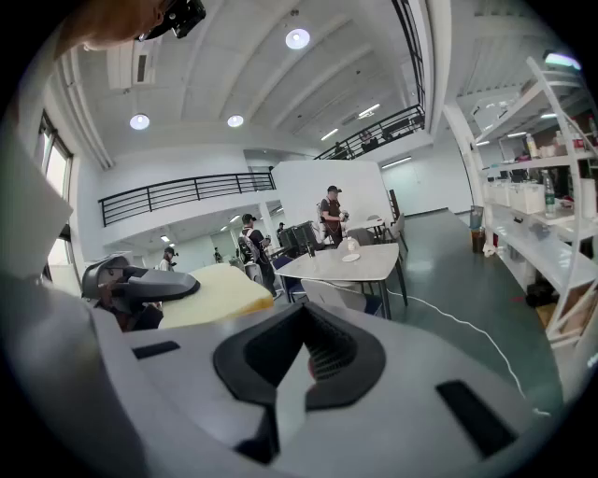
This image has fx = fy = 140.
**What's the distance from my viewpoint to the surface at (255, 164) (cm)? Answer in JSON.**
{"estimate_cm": 579.5}

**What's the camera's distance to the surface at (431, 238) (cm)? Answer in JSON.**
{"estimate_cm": 242.2}

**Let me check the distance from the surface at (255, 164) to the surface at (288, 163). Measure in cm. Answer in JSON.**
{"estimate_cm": 197.0}

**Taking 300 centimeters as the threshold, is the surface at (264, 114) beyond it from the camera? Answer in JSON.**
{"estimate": true}

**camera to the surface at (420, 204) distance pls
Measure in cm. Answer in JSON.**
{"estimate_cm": 427.0}

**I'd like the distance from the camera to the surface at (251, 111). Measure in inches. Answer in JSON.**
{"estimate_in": 171.0}

